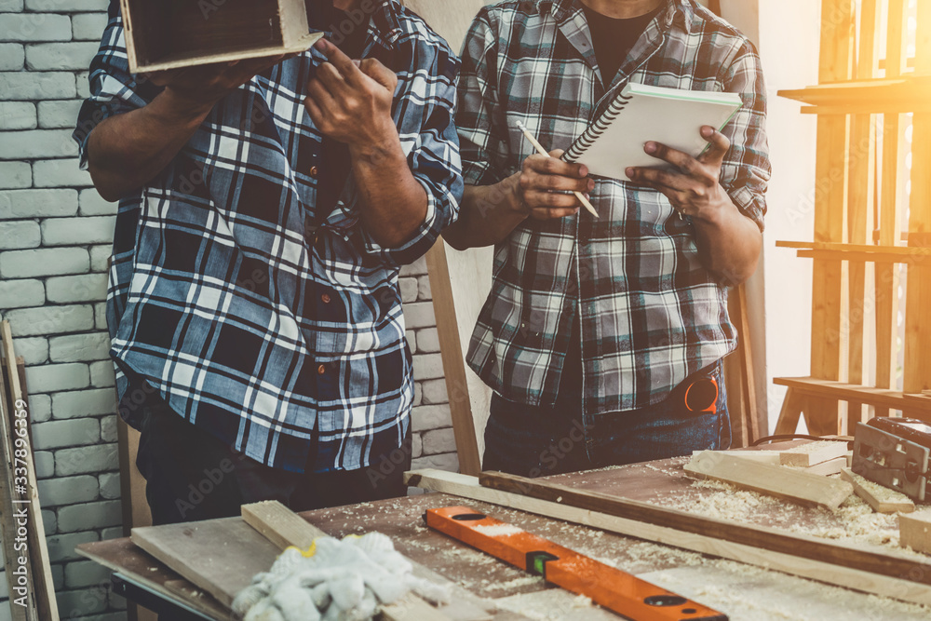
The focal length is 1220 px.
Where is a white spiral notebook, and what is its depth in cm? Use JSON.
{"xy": [648, 126], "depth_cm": 169.0}
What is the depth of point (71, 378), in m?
2.771
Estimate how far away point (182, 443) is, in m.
1.652
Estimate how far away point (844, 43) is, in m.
2.701
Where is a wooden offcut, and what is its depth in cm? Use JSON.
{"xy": [771, 479], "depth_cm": 161.8}
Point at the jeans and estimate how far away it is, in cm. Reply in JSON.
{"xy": [242, 478], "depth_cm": 166.3}
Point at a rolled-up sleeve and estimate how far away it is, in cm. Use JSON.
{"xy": [427, 146], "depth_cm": 182.1}
